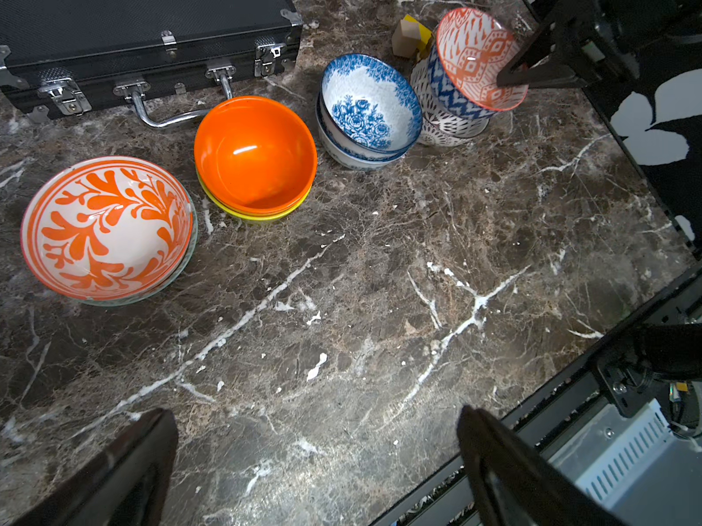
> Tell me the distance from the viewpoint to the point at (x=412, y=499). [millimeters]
297
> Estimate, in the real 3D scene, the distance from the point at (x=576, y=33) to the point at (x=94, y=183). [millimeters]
409
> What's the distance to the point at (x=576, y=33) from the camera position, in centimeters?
25.5
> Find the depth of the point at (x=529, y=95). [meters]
0.524
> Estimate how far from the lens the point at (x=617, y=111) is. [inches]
24.3
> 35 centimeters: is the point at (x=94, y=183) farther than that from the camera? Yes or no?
no
